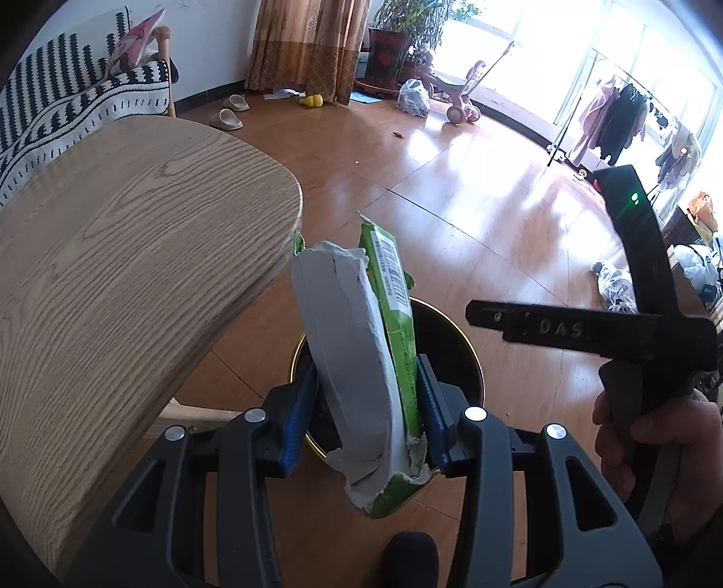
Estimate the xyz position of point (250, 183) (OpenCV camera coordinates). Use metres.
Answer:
(-0.082, -0.080, 0.181)

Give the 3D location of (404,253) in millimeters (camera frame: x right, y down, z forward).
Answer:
(122, -114, 792)

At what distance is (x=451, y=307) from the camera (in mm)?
709

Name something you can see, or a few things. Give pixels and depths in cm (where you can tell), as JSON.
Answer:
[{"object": "crumpled bag", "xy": [615, 281]}, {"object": "tied plastic bag", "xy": [414, 97], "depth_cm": 158.6}, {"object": "light wooden table", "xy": [113, 272]}, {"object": "pink ride-on toy", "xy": [457, 106], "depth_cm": 167.8}, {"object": "yellow toy", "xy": [312, 101], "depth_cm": 139.1}]

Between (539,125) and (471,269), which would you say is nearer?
(471,269)

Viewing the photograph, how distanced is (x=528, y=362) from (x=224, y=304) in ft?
2.498

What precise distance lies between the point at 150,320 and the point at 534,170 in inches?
86.61

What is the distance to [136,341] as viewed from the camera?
3.98 inches

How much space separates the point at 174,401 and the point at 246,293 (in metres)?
0.264

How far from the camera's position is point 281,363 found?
549mm

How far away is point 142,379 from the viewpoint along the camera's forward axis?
0.092m

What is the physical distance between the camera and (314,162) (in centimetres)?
101.5

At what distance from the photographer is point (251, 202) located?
168 millimetres

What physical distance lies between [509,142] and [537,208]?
1101 millimetres

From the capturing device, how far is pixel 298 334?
59.5cm

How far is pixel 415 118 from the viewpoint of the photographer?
1606mm

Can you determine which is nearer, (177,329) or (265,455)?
(265,455)

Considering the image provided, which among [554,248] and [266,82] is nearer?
[554,248]
